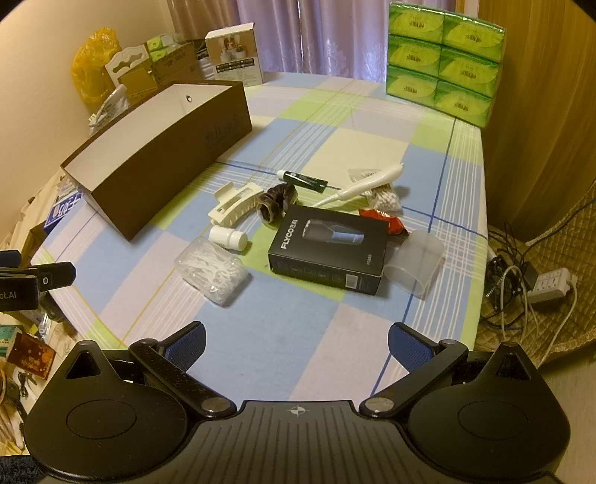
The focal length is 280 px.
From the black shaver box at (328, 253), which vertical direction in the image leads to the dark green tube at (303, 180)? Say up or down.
up

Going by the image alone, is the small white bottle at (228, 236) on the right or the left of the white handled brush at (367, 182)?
left

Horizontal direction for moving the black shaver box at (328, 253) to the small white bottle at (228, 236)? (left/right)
left

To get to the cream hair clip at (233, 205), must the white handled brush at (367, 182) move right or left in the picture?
left

